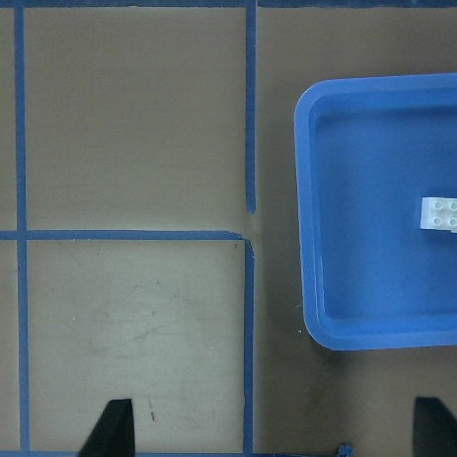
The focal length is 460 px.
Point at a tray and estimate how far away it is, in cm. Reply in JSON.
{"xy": [396, 341], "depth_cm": 45.5}
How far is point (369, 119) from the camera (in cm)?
47.2
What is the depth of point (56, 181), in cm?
48.3
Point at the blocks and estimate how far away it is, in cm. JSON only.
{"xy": [450, 214], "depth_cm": 45.7}
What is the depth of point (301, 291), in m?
0.484
